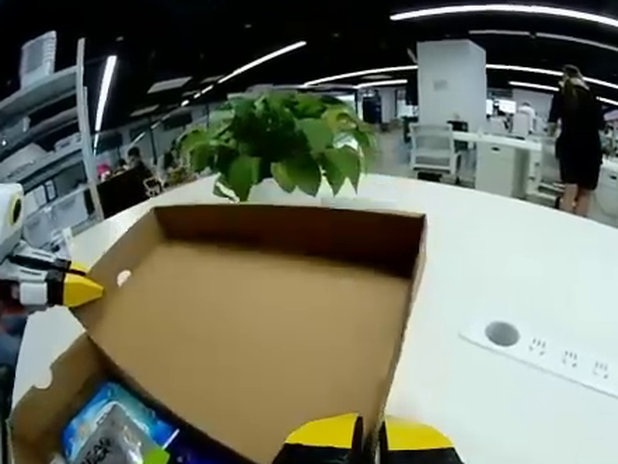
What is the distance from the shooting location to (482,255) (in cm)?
43.0

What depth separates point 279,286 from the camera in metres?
0.212

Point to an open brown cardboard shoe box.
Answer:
(32, 411)

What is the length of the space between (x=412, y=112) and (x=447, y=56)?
1360 mm

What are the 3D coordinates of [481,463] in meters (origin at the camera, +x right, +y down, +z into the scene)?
(0.123, 0.172, 0.142)

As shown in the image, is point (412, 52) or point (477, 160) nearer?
point (477, 160)

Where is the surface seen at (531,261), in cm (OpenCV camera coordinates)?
(36.7, 3.8, 39.0)

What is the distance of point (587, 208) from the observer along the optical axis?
1722 mm

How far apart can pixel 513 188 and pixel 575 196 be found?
669 mm

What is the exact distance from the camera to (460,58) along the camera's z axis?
4264 mm

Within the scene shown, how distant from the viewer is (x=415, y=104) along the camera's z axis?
5076 mm

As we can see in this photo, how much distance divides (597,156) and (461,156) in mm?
1526

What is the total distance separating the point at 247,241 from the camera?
26.9 cm

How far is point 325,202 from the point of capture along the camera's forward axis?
30.60 inches

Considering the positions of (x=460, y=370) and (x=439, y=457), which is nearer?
(x=439, y=457)

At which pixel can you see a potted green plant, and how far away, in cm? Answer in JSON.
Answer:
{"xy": [273, 142], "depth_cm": 48.7}

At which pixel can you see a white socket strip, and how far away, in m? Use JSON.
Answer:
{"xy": [576, 359], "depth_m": 0.195}

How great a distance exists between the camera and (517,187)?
2.417 m

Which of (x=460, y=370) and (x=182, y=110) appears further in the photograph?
(x=182, y=110)

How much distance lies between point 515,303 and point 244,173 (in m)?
0.427
